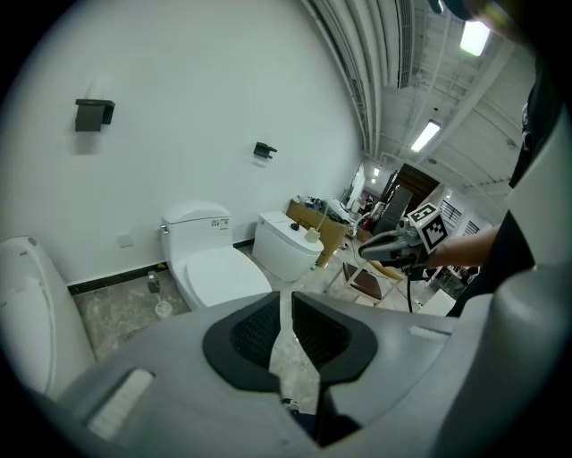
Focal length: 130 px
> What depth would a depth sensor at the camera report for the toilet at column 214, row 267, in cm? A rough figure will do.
64 cm
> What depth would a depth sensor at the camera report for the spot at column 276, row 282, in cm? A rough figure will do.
129 cm
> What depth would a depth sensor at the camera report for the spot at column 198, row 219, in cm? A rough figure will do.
66 cm
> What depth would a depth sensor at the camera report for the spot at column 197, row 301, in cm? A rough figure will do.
46 cm
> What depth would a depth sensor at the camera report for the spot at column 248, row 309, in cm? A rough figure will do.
8 cm
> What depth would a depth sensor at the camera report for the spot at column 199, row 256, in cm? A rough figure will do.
67 cm
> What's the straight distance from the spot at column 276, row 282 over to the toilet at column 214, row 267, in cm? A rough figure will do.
79 cm
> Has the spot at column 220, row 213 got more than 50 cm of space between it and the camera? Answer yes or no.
Yes
